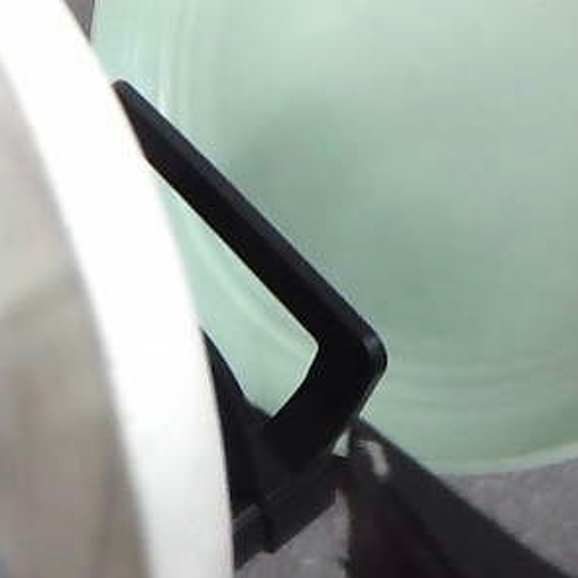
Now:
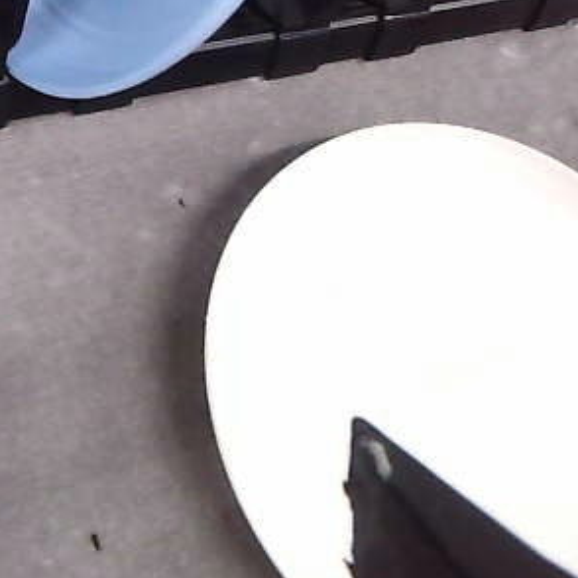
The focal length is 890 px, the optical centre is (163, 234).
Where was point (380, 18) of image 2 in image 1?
out of view
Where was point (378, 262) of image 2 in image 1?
out of view
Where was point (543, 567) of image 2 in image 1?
on the gripper
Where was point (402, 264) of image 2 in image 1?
out of view
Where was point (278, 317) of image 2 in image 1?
out of view
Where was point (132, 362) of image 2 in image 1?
out of view
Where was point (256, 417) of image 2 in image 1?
out of view
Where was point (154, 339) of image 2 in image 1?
out of view
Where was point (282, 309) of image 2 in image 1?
out of view
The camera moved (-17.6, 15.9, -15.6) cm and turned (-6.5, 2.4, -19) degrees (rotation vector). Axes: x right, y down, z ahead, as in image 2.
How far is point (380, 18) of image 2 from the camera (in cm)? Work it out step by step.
Same point in image 1: out of view, so can't triangulate
Depth by eye ≈ 37.1 cm
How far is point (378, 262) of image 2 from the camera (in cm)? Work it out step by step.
Same point in image 1: out of view, so can't triangulate
Depth by eye ≈ 33.8 cm
